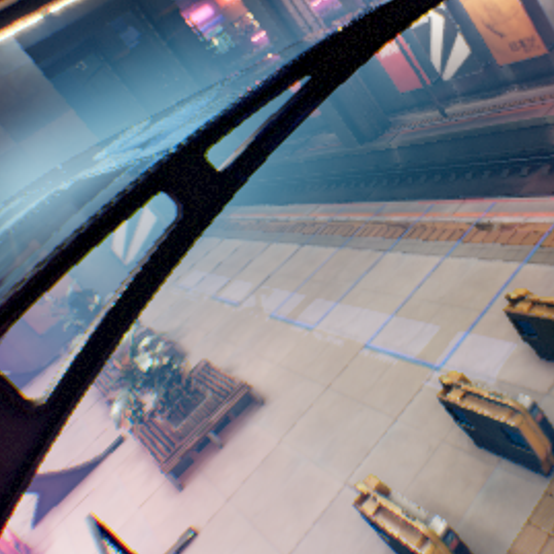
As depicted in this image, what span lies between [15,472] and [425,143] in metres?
23.3

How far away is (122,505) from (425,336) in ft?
28.9

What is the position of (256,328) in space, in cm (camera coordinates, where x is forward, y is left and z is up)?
(2225, 43, -149)

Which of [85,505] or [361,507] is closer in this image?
[361,507]

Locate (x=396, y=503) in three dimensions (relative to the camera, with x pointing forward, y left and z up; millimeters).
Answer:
(10255, -1846, -3236)

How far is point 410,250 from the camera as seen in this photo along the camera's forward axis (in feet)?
63.2

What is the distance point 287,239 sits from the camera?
27.6 m

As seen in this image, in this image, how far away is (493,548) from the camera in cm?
988

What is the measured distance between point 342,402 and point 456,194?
10.9 metres

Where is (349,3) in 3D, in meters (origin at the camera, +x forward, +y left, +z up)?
(24.71, -2.78, 10.79)

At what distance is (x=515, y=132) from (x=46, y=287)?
19.3m

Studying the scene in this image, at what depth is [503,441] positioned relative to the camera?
1042 centimetres

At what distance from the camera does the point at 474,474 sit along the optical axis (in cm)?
1115

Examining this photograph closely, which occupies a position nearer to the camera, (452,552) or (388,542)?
(452,552)

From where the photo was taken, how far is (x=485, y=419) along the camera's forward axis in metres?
10.3

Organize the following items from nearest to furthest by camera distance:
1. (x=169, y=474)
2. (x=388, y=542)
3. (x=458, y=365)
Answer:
(x=388, y=542)
(x=458, y=365)
(x=169, y=474)

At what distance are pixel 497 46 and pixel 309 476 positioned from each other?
1665 centimetres

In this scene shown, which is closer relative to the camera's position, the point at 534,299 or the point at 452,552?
the point at 452,552

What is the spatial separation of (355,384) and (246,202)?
1142 inches

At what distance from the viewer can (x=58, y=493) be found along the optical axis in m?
21.6

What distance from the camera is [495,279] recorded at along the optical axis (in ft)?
49.2

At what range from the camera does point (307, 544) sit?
12.8 meters

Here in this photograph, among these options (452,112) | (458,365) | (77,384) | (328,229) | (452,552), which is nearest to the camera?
(77,384)
